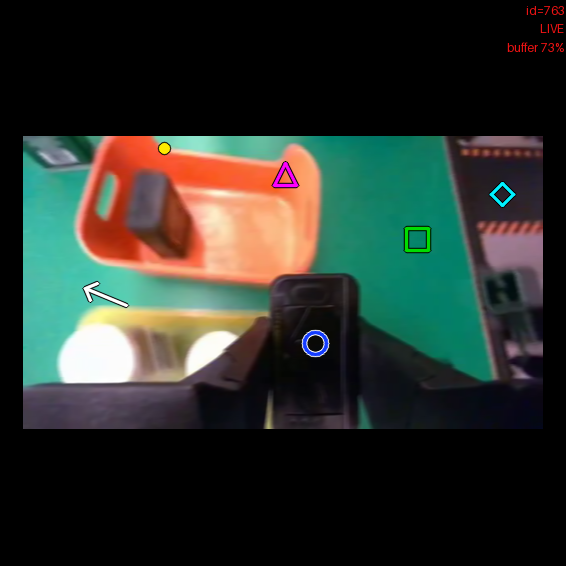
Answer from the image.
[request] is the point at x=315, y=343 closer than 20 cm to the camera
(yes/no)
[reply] yes
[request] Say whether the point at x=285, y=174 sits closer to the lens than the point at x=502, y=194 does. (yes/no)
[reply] yes
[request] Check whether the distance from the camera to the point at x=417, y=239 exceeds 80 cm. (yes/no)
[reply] no
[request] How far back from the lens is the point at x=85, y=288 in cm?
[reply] Roughly 29.3 cm from the viewpoint.
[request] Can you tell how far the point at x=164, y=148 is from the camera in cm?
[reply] I'd estimate 28.0 cm.
